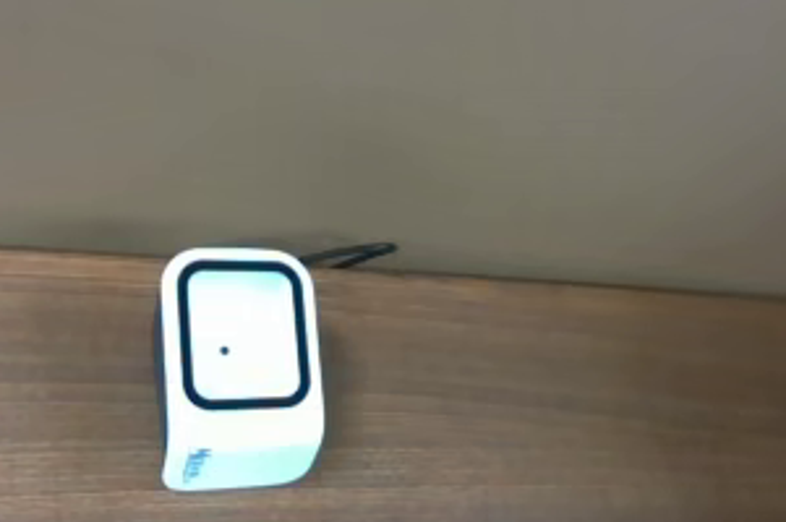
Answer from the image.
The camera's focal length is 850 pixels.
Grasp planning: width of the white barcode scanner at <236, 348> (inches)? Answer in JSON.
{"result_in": 3.7}
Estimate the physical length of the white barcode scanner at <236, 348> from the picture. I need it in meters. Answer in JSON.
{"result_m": 0.139}
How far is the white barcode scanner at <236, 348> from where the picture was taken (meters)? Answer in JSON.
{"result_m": 0.474}
